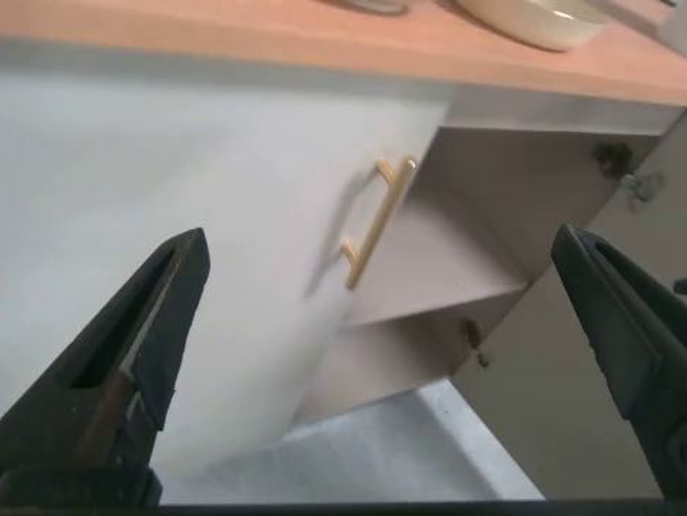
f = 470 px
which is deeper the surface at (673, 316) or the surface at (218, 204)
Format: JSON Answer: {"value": "surface at (218, 204)"}
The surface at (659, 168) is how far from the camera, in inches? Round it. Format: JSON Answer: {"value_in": 22}
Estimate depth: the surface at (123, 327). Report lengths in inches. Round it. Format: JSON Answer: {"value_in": 4}
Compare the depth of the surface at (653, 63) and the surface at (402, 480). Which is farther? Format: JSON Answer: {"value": "surface at (402, 480)"}
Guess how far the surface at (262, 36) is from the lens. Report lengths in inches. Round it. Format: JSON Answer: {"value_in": 8}
